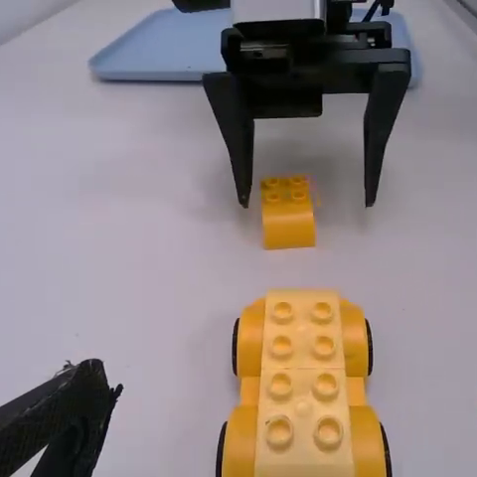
> Check whether the small block sits less than 60 millimeters away from the jaw tips. (yes/no)
No.
